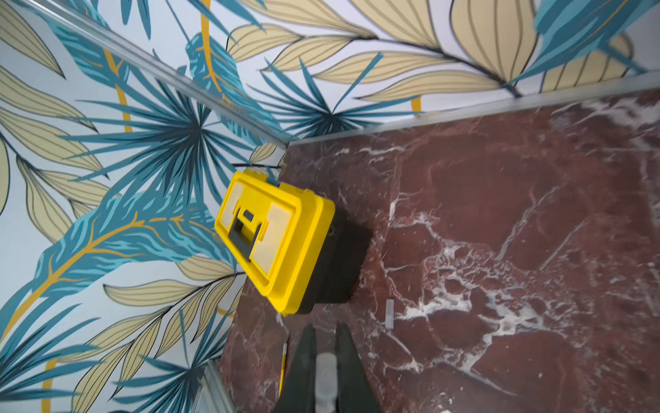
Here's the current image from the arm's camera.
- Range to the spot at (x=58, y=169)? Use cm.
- 51.2 centimetres
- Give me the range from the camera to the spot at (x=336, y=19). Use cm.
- 33.7 centimetres
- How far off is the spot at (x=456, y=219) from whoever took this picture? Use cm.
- 35.0 centimetres
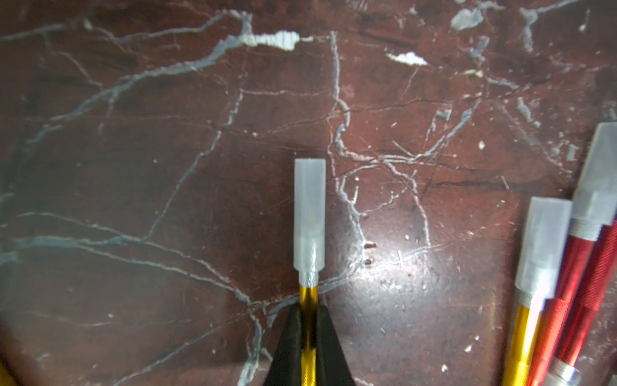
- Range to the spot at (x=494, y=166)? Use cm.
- 9.6 centimetres
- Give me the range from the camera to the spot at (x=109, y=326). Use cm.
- 9.1 centimetres
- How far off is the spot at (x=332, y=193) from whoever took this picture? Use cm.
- 9.1 centimetres
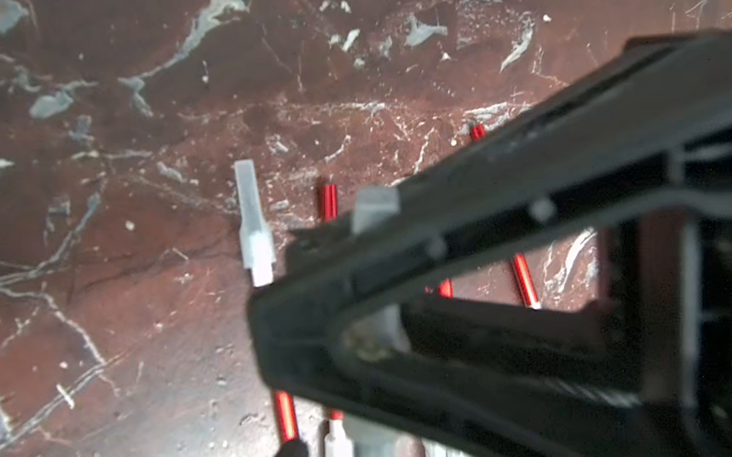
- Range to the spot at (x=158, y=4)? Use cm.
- 19.5 centimetres
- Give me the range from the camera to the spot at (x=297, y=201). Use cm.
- 21.6 centimetres
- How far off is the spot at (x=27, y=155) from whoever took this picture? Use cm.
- 18.3 centimetres
